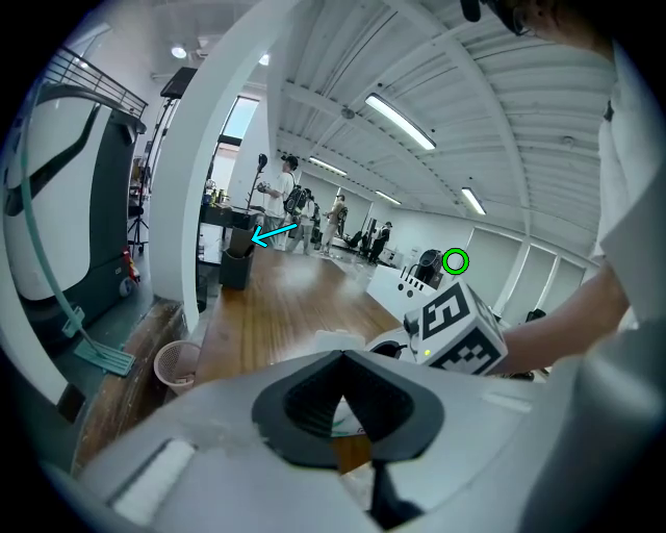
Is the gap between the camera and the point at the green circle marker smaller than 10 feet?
No.
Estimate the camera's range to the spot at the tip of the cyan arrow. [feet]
1.4
